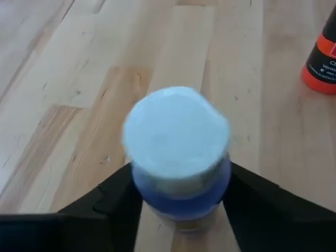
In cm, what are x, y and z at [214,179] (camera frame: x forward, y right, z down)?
(7.2, 1.5, 1.7)

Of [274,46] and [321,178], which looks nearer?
[321,178]

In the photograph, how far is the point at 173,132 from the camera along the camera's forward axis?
67 millimetres

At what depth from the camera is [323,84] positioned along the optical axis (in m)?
0.16

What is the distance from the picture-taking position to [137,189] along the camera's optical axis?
0.08 metres

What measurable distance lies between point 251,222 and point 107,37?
222 millimetres

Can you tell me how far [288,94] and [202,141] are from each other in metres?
0.14

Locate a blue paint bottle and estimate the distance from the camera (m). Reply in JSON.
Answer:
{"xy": [177, 161], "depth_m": 0.063}

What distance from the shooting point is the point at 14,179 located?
0.17 metres

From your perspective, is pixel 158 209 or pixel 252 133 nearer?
pixel 158 209

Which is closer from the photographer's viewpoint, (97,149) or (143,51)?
(97,149)

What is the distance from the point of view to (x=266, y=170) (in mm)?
149

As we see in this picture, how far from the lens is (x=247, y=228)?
0.256ft

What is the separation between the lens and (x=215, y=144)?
0.06 m

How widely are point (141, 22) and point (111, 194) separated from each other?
21.6 cm

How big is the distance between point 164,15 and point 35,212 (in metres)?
0.22

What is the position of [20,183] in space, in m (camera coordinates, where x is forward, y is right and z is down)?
(0.166, -0.112, 0.043)

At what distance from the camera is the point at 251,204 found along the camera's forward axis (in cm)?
7.5
